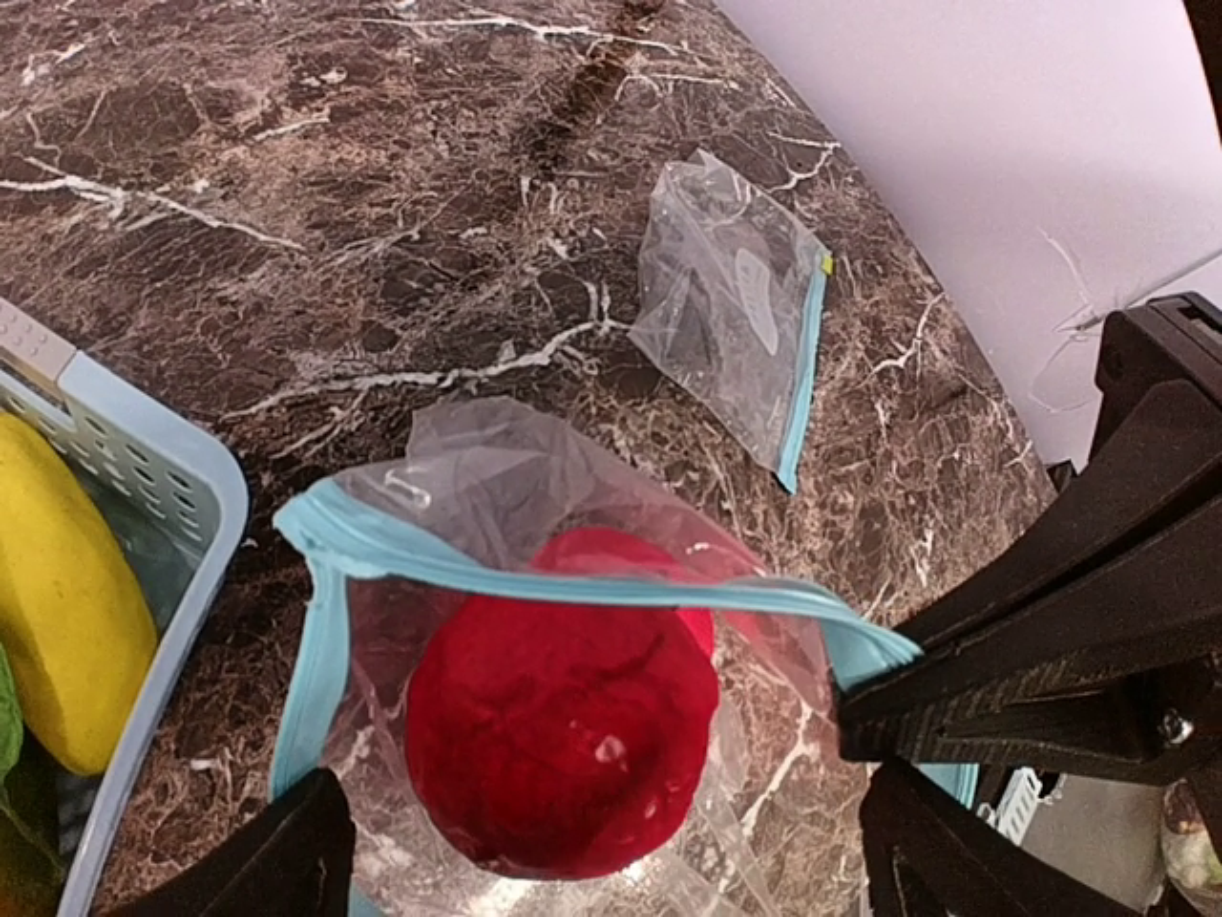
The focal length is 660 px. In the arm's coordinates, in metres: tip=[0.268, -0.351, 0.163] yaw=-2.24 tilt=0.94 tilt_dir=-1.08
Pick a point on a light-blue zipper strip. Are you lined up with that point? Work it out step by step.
Light-blue zipper strip: at (812, 314)
Going straight down, the gripper lands at: (547, 795)
Offset right in the picture ≈ 0.226 m
Offset up in the picture ≈ 0.257 m
Picture right, in the arm's axes = (cos(yaw), sin(yaw)) = (cos(-2.24), sin(-2.24)) = (-0.620, -0.784)
Picture up, in the arm's axes = (-sin(yaw), cos(yaw)) = (0.784, -0.620)
Move = offset right × picture right + offset up × picture up = 0.226 × (-0.620, -0.784) + 0.257 × (0.784, -0.620) = (0.061, -0.337) m
Goal = tip + move = (0.268, -0.351) + (0.061, -0.337) = (0.329, -0.688) m
Length of the move = √(0.061² + (-0.337)²) = 0.342 m
Lined up (within 0.02 m)? 0.342 ≥ 0.02, so no
